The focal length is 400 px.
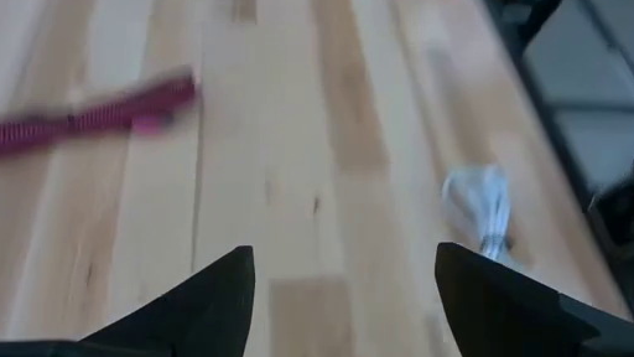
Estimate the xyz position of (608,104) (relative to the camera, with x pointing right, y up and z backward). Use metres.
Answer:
(1.167, 0.294, -1.626)

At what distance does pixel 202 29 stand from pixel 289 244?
19.7 cm

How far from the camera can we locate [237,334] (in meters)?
0.085

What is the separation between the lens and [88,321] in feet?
0.651

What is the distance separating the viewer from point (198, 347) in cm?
6.4

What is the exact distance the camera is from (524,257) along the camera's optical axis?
10.36 inches

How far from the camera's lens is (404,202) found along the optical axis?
27.0 cm

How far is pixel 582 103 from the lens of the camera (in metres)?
1.603

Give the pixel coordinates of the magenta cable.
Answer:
[45, 127]

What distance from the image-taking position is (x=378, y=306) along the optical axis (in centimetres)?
22.9

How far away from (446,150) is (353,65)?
0.339ft

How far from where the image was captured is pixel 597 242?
280 mm

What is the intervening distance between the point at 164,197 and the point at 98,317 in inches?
2.97

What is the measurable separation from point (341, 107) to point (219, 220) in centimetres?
12.8

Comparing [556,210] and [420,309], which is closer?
[420,309]

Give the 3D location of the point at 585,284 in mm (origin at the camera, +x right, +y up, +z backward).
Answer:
(175, -69, -260)

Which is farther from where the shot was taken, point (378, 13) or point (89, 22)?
point (378, 13)

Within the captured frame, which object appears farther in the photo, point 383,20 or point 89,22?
point 383,20
